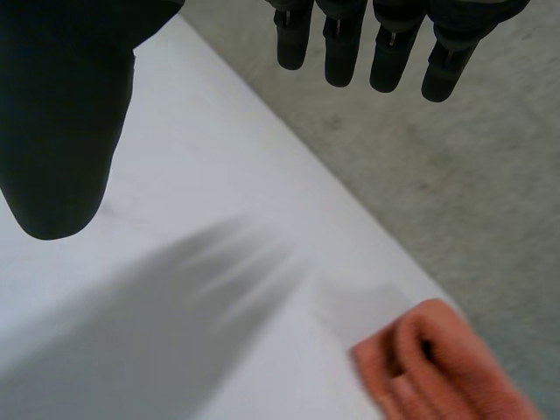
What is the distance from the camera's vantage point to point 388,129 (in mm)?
625

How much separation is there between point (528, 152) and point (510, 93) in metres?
0.10

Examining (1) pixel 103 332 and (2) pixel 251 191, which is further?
(2) pixel 251 191

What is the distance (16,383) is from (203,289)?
0.388ft

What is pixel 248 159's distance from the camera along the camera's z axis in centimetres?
45.2

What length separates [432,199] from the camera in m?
0.62

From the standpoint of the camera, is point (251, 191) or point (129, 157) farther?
point (251, 191)

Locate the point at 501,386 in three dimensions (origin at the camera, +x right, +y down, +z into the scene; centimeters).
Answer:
(16.2, 12.9, 24.6)

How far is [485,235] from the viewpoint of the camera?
0.59 metres

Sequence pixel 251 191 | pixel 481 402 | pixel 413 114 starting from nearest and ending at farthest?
pixel 481 402
pixel 251 191
pixel 413 114

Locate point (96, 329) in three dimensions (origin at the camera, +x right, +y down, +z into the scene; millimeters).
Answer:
(-94, 64, 179)

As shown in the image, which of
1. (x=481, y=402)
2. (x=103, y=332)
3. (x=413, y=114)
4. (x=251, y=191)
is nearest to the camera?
(x=103, y=332)

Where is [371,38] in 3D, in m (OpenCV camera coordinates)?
(0.167, -0.299, 0.605)

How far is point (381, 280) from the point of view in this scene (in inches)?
18.65

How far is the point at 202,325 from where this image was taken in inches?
8.83

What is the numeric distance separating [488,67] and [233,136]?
42.3 cm

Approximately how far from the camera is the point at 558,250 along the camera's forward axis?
55.5cm

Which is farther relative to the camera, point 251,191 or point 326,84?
point 326,84

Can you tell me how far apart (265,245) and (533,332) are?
21.79 inches

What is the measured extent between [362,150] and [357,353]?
43.4 centimetres

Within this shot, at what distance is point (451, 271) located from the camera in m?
0.63

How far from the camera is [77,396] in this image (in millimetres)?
154

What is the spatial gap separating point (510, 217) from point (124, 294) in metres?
0.61
